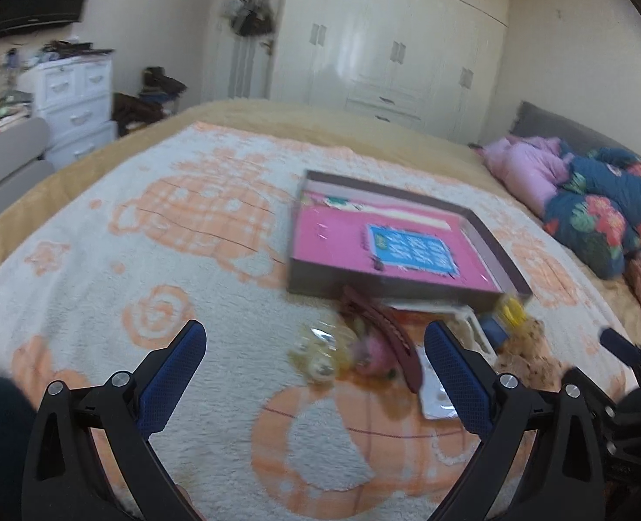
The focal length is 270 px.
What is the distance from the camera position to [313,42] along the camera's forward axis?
1949 millimetres

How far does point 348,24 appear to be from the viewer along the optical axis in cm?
181.6

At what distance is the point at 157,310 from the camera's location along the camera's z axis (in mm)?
189

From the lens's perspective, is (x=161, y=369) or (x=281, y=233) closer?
(x=161, y=369)

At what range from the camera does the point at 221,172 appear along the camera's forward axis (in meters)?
0.415

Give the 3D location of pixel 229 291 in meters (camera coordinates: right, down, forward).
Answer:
(-0.079, 0.028, 0.225)

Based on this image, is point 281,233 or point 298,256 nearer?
point 298,256

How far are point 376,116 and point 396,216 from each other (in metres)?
2.473

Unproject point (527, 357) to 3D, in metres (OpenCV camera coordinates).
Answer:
(0.184, 0.088, 0.175)

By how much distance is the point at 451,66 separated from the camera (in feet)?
6.497

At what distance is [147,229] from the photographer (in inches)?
10.40

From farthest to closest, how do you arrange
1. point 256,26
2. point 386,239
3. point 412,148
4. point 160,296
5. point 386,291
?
point 256,26, point 412,148, point 386,239, point 386,291, point 160,296

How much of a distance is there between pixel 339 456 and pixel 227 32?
3.625 m

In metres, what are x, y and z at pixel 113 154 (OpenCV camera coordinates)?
(-0.443, -0.223, 0.415)

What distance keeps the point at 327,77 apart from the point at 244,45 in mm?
1186

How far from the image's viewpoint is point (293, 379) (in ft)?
0.569

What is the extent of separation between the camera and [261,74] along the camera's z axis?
2498 millimetres

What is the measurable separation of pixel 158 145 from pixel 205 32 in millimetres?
3093

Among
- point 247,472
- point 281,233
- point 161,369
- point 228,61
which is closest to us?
point 161,369

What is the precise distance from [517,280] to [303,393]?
0.307 m

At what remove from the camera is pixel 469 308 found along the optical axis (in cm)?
23.8

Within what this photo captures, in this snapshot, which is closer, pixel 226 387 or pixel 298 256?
pixel 226 387

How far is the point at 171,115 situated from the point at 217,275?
7.739ft
